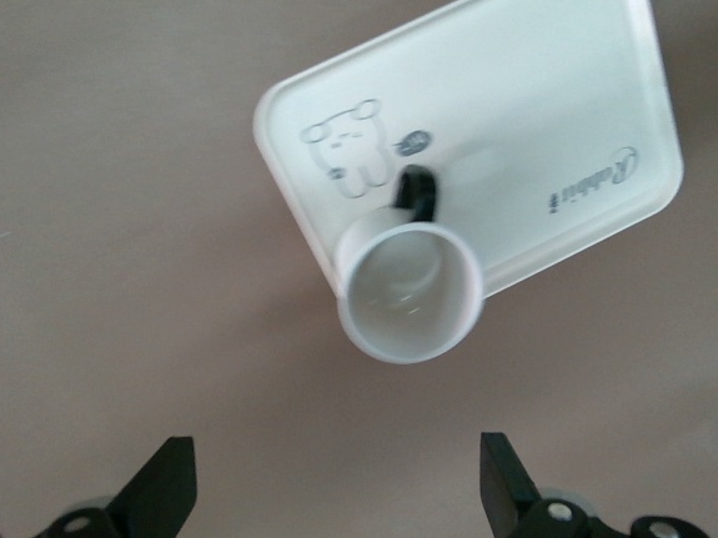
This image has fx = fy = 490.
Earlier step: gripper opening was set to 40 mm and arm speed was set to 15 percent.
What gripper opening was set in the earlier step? The gripper opening was set to 40 mm.
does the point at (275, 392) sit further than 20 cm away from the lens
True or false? true
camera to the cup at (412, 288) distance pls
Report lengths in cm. Around 39.5 cm.
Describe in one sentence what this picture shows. A white mug with a dark handle sits at the edge of a white tray decorated with a cartoon animal, on a plain brownish surface, with two black gripper fingers at the bottom of the view.
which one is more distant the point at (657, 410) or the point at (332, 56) The point at (657, 410), by depth.
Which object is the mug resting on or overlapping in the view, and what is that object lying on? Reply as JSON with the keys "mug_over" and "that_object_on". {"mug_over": "white tray", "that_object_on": "plain brownish surface"}
